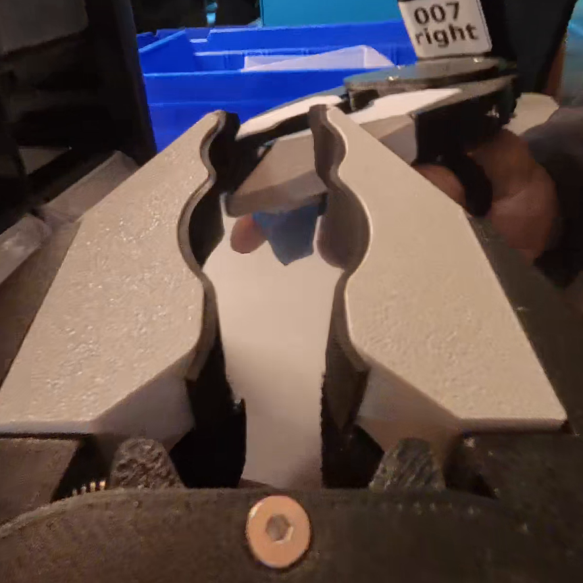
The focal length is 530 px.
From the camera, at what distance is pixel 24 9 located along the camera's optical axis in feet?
0.523

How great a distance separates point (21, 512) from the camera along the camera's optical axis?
0.061 meters

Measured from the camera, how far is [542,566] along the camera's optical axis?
56 millimetres

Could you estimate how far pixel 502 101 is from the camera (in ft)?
0.582

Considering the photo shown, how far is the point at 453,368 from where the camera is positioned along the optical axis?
2.92 inches

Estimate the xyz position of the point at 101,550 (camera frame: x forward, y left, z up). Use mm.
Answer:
(55, 18, -22)

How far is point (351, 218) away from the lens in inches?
3.94

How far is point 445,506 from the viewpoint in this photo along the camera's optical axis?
2.31 inches

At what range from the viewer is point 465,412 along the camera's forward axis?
0.228 feet

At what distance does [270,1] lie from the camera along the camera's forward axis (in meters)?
0.822
